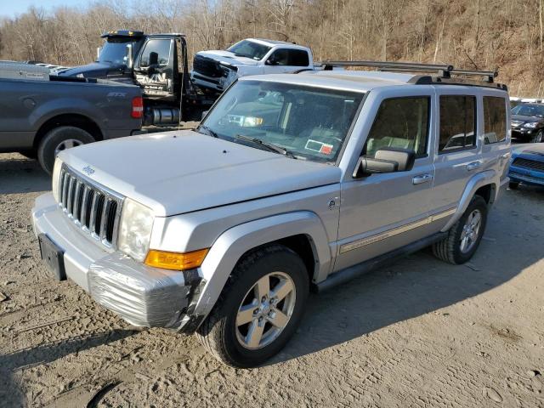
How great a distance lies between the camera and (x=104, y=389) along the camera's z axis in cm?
275

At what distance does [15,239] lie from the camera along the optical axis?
4.73 meters

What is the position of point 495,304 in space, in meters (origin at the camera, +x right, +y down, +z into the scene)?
(2.03, 0.91, 4.21)

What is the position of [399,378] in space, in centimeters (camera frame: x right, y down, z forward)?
(85, 116, 309)

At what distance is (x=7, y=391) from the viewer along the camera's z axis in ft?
8.75

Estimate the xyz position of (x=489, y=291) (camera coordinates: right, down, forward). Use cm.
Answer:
(209, 84, 447)

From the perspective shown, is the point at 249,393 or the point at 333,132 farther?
the point at 333,132

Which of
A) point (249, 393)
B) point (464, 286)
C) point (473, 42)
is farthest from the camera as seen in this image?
point (473, 42)

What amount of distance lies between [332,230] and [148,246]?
1296 mm

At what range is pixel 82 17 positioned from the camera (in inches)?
2212

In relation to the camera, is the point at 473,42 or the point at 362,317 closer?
the point at 362,317

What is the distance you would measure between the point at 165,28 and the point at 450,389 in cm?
4969

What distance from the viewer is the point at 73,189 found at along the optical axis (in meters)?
3.15

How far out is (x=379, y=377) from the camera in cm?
308

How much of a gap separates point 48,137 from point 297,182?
5006 millimetres

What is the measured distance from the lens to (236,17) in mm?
45344

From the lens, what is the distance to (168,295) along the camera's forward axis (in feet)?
7.93

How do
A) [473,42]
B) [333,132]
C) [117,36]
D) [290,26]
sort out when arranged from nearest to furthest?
[333,132], [117,36], [473,42], [290,26]

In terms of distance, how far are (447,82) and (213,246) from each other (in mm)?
2852

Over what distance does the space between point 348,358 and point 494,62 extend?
30.6 m

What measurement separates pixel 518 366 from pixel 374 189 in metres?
1.64

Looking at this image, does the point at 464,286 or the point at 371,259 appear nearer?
the point at 371,259

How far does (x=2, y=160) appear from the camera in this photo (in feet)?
26.6
